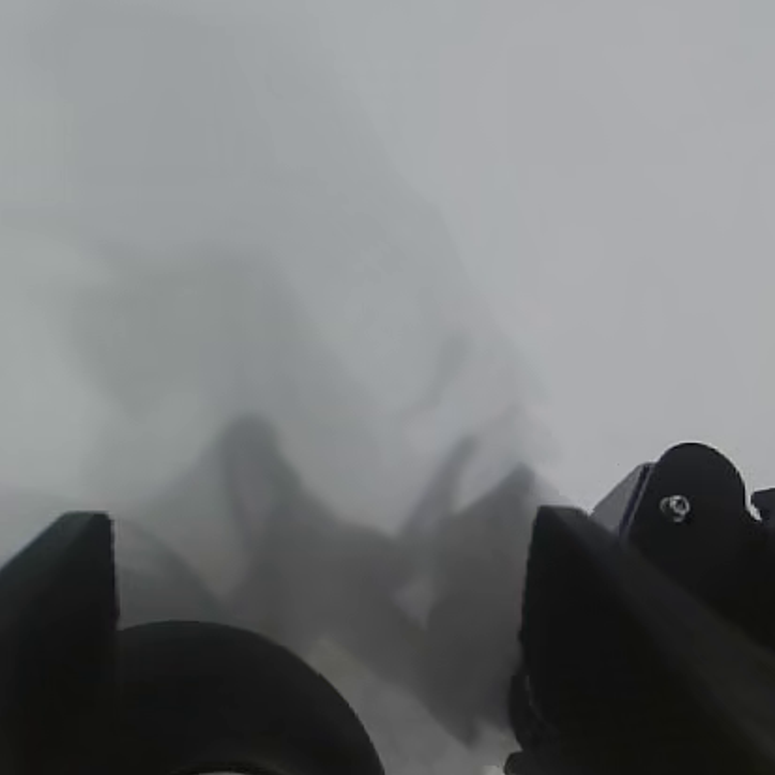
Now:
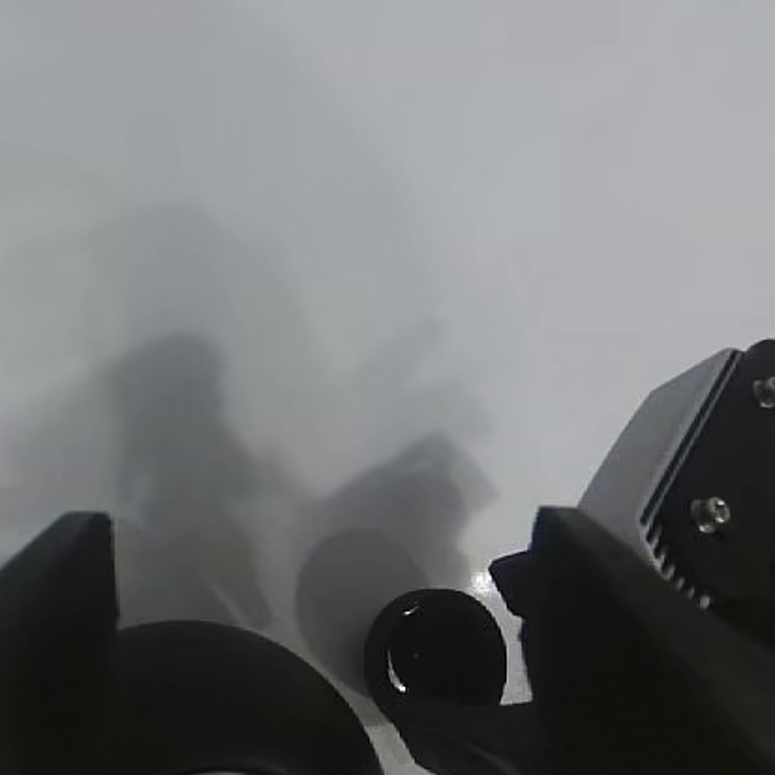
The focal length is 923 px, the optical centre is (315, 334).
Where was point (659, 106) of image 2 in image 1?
[662, 106]
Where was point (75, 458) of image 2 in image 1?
[77, 459]
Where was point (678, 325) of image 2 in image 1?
[681, 326]
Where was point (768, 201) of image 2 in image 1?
[771, 202]
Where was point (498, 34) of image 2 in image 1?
[500, 35]
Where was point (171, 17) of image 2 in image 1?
[173, 17]
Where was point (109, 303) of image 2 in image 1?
[111, 303]
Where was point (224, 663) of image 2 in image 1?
[227, 664]
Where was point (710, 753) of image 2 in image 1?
on the gripper
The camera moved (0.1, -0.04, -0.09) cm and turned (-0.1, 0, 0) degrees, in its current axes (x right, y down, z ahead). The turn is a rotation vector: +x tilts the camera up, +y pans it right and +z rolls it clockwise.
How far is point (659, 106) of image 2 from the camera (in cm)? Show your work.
Match in image 1: (662, 106)
Lens distortion: small
Corrected for the turn = (662, 106) rotated by (0.1, 0, 0) degrees = (662, 104)
Shift in x = 662 - 659 = 3 px, too small to triangulate
Depth by eye ≈ 46.0 cm
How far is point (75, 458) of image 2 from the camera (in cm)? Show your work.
Match in image 1: (77, 459)
Lens distortion: small
Corrected for the turn = (77, 459) rotated by (0.1, 0, 0) degrees = (77, 457)
Shift in x = 77 - 75 = 2 px, too small to triangulate
Depth by eye ≈ 33.5 cm
